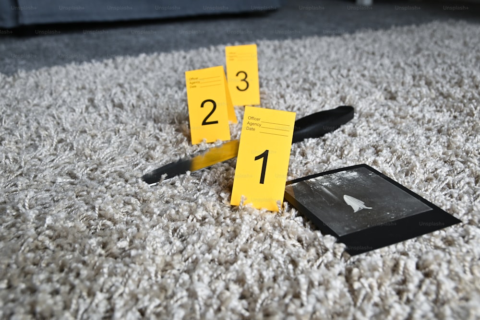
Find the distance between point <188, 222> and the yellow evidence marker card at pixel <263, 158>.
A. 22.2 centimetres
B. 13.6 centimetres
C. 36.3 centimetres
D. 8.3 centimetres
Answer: D
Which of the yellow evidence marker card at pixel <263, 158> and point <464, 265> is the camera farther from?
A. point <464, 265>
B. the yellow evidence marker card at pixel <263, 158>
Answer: B
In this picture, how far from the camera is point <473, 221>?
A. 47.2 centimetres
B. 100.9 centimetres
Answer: A
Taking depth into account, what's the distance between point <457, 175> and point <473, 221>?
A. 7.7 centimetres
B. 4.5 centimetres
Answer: A
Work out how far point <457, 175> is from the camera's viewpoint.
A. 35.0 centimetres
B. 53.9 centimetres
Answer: B
